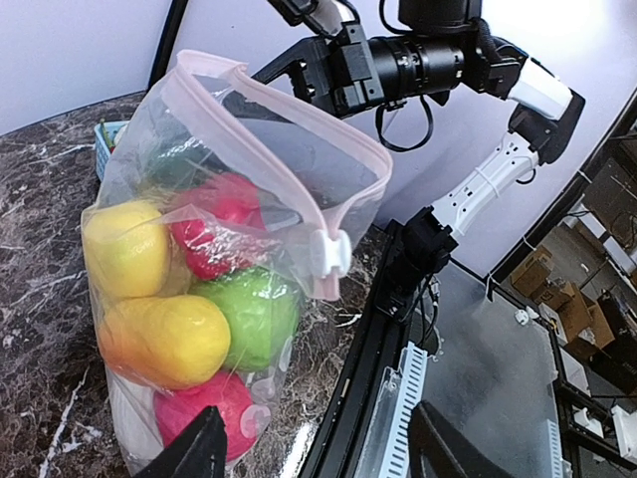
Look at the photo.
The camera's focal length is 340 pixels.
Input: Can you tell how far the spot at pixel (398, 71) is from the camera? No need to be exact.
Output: About 9in
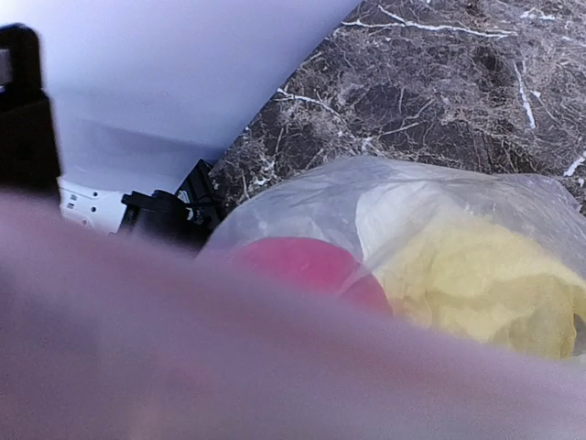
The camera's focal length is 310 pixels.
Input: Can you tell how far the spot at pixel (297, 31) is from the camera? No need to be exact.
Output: About 18in
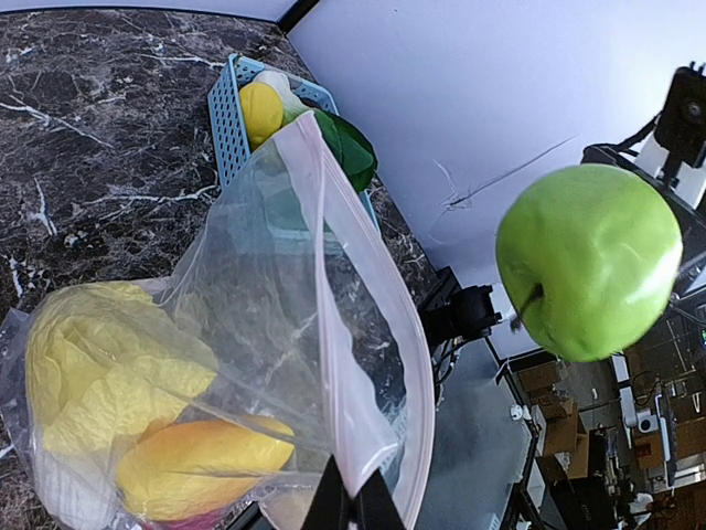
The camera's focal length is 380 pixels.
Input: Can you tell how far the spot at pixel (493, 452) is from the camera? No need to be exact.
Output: About 28in
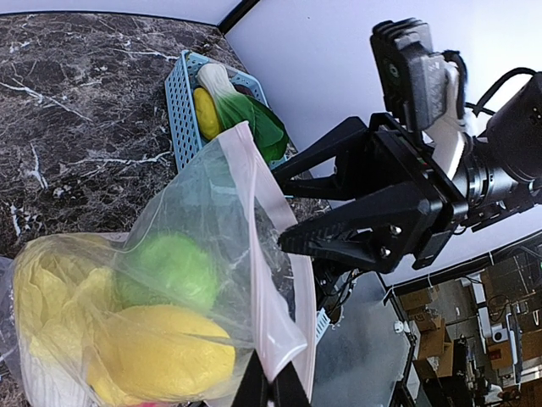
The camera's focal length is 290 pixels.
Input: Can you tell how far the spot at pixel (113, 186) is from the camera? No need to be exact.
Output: About 15in
